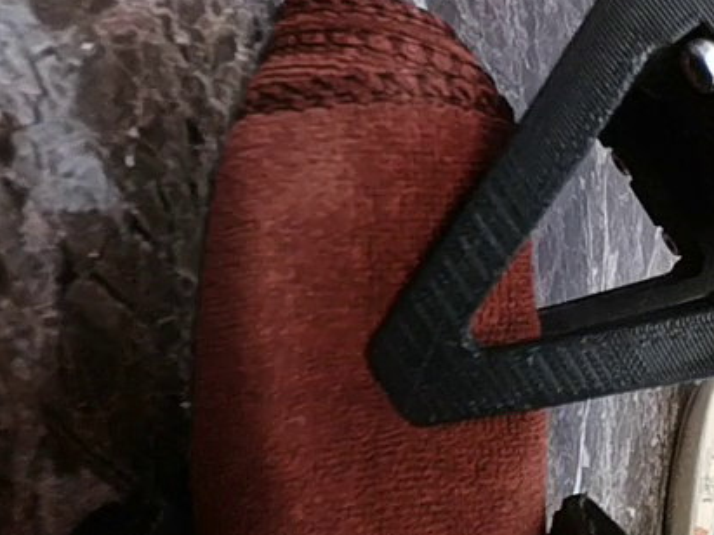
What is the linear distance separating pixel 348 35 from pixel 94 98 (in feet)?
0.142

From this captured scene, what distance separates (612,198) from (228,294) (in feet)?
0.733

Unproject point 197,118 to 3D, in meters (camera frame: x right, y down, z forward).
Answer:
(-0.029, -0.027, 0.103)

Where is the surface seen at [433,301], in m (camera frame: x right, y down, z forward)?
(0.011, 0.005, 0.083)

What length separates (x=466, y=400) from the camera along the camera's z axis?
0.273 feet

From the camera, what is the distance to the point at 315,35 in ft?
0.315

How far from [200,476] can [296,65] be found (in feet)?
0.223

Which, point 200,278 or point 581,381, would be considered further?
point 200,278

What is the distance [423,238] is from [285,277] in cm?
2.1

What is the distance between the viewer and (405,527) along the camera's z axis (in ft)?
0.268

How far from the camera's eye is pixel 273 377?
0.084 m

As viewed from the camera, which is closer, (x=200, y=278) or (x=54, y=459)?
(x=54, y=459)

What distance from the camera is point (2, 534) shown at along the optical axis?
3.00 inches

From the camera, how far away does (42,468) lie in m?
0.082

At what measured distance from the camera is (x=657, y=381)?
73mm

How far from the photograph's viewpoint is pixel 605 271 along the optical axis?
252 millimetres

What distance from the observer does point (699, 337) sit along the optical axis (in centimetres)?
7.0

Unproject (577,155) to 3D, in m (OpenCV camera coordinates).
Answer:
(0.028, -0.014, 0.072)

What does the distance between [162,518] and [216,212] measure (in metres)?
0.050

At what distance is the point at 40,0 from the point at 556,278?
188 millimetres
